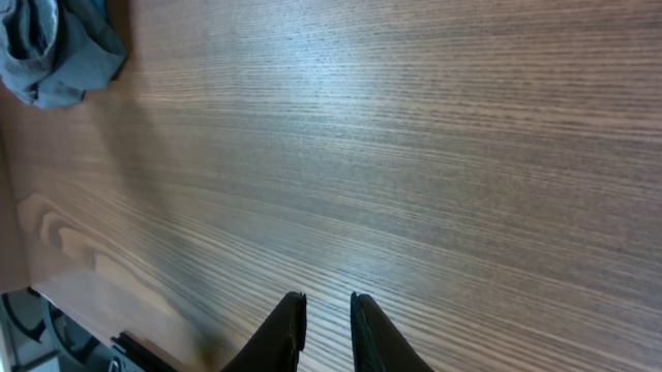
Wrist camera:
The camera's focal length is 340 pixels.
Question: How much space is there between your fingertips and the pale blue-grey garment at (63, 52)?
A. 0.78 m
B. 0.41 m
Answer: B

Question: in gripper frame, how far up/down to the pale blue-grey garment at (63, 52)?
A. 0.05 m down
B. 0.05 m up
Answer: B

